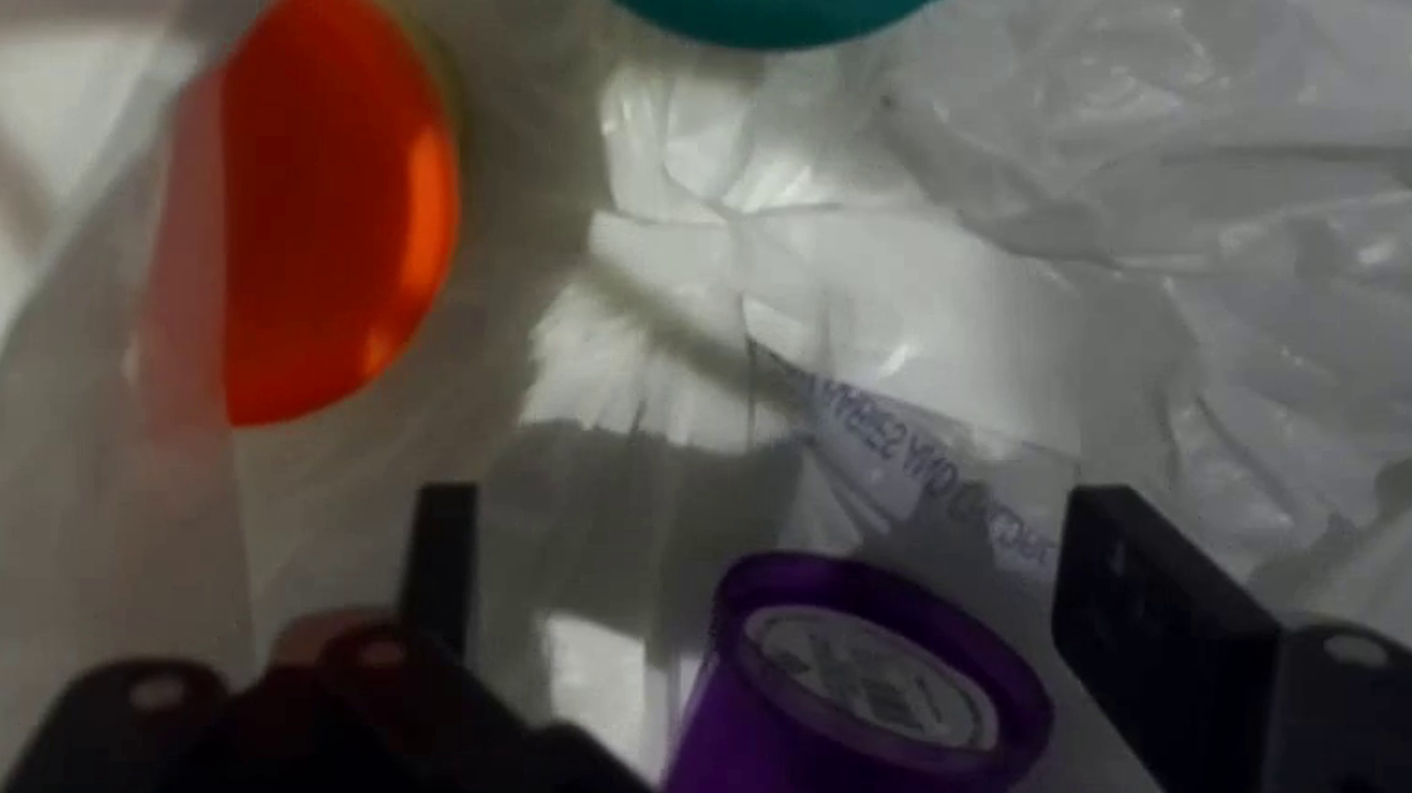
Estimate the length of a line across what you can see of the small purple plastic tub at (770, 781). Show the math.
Physical size: about 4.4 cm
Edge pixels: (700, 678), (1029, 772)
Apparent size = sqrt((1029 - 700)^2 + (772 - 678)^2) = 342 px
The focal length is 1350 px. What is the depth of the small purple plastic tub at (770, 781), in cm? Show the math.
Distance from the camera = focal length * physical size / apparent size = 1350 * 4.4 / 342 = 17.4 cm
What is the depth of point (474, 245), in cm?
18.7
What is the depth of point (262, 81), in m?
0.13
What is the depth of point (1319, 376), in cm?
18.4
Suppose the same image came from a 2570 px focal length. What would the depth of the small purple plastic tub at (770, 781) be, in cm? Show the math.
Distance from the camera = focal length * physical size / apparent size = 2570 * 4.4 / 342 = 33.1 cm
